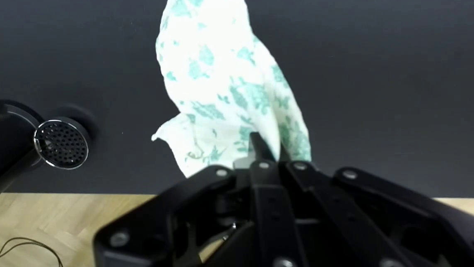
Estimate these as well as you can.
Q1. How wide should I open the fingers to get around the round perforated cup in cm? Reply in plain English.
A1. Maybe 9.2cm.

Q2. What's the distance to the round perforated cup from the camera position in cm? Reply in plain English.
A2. 49.0cm.

